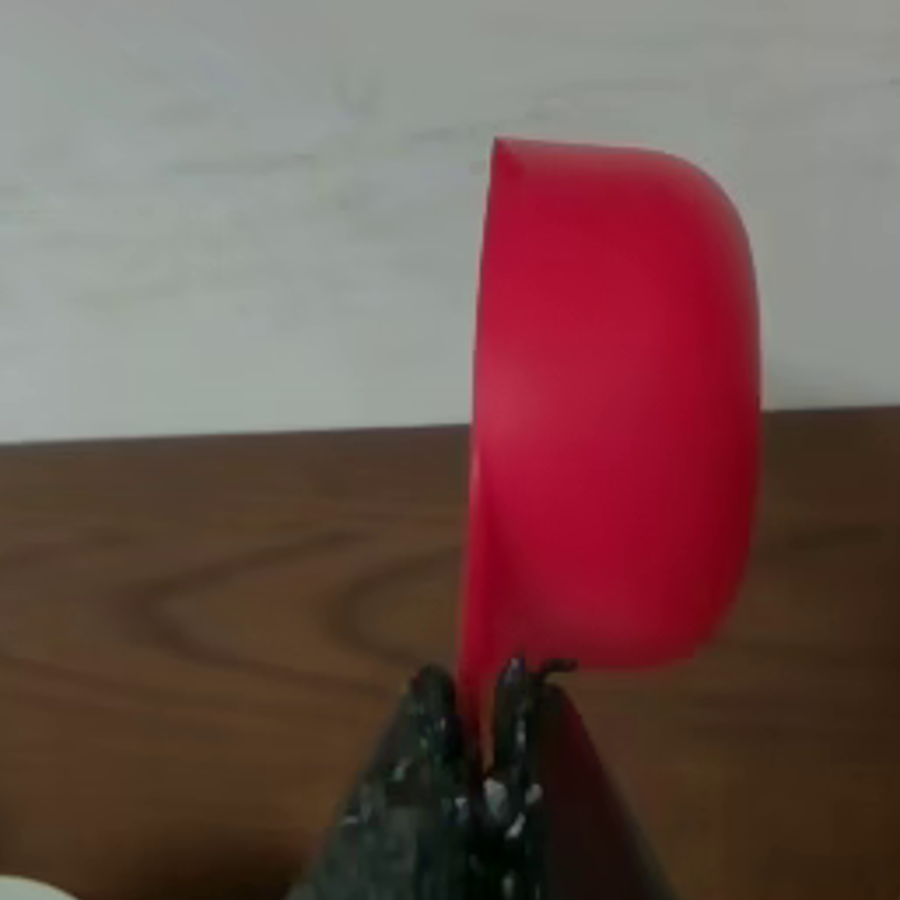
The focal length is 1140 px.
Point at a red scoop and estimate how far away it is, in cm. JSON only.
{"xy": [614, 432], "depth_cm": 9.4}
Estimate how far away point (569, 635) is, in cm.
9.9
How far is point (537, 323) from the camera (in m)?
0.096
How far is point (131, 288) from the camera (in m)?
0.511
